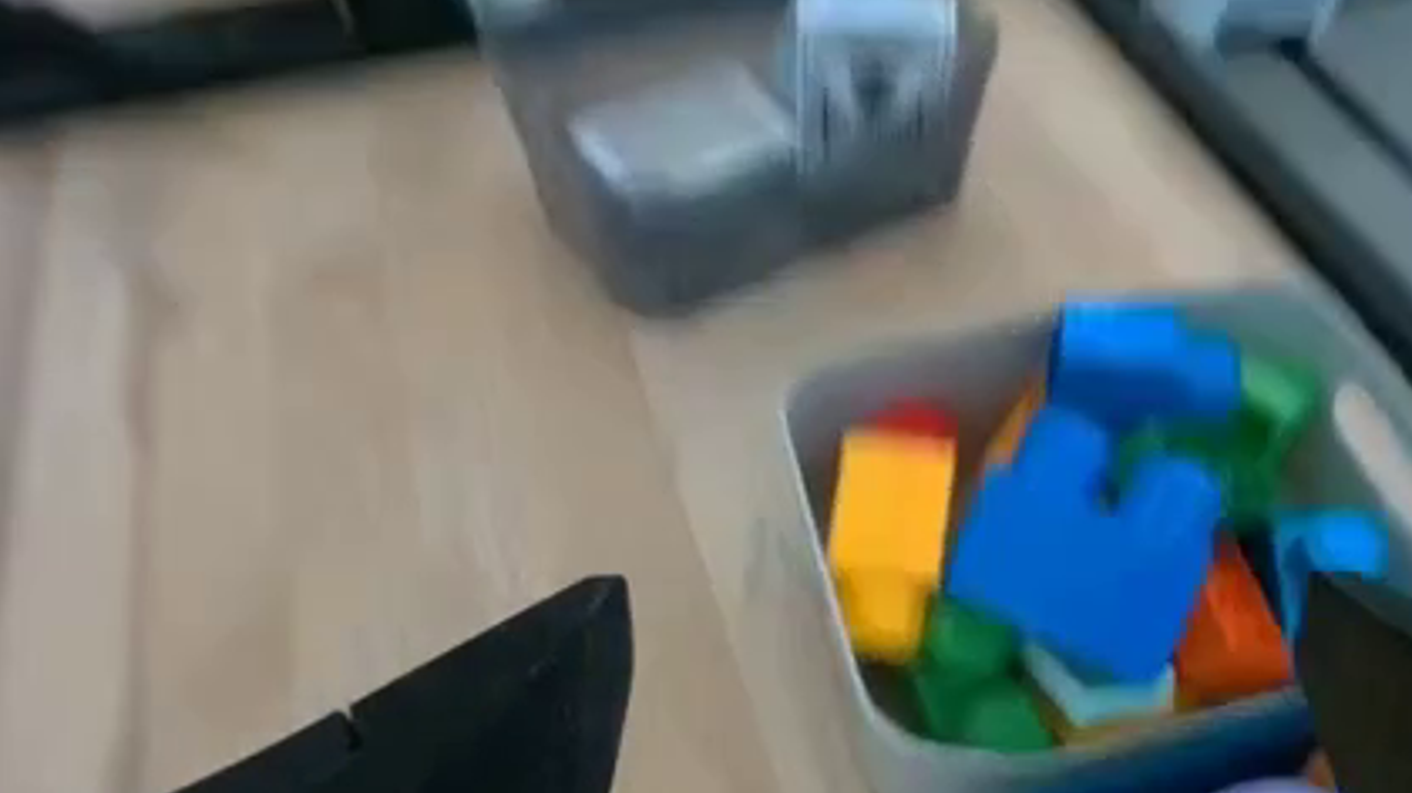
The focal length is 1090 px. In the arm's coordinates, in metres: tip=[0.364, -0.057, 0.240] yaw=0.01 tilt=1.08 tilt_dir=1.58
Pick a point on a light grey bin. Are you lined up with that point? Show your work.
Light grey bin: at (953, 787)
Going straight down, the gripper lands: below the image
Gap right in the image ≈ 0.014 m
Gap up in the image ≈ 0.063 m
Image right, in the arm's axes = (cos(yaw), sin(yaw)) = (cos(0.01), sin(0.01)) = (1.000, 0.010)
Image up, in the arm's axes = (-sin(yaw), cos(yaw)) = (-0.010, 1.000)
Move = gap right × image right + gap up × image up = 0.014 × (1.000, 0.010) + 0.063 × (-0.010, 1.000) = (0.013, 0.063) m
Goal = tip + move = (0.364, -0.057) + (0.013, 0.063) = (0.377, 0.006) m
Distance to move = √(0.013² + 0.063²) = 0.064 m
Lined up (within 0.02 m)? 0.064 ≥ 0.02, so no
